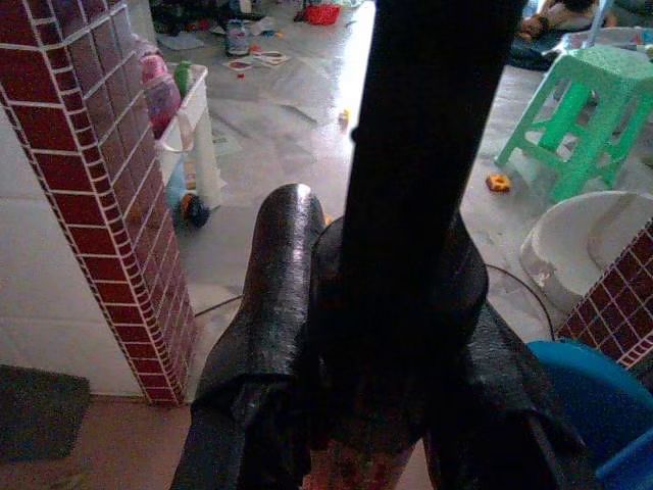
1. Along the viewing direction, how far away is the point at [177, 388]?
58.2cm
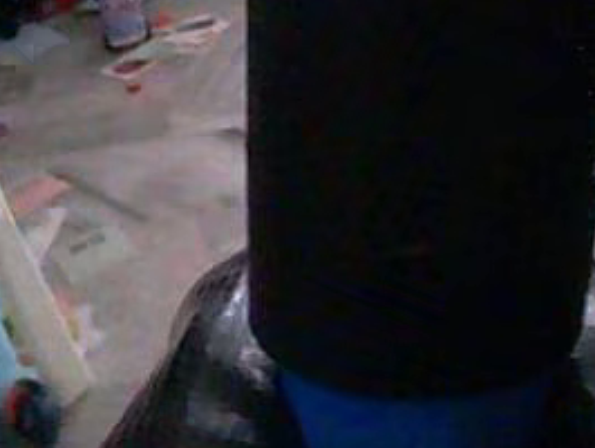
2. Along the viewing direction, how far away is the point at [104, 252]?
109.6cm
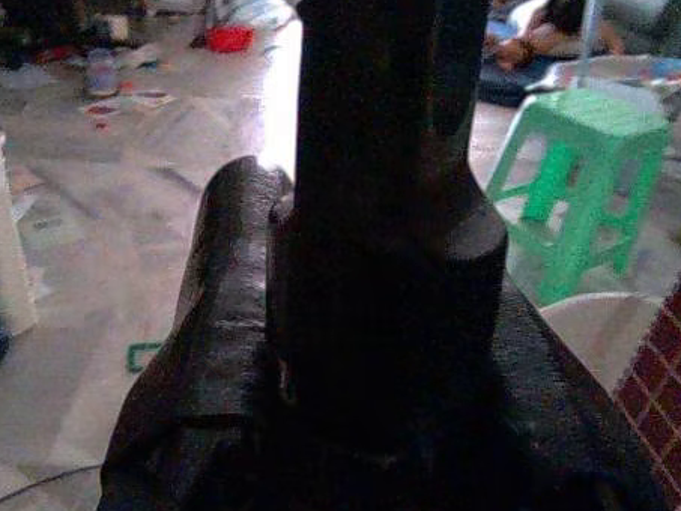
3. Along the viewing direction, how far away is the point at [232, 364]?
5.9cm
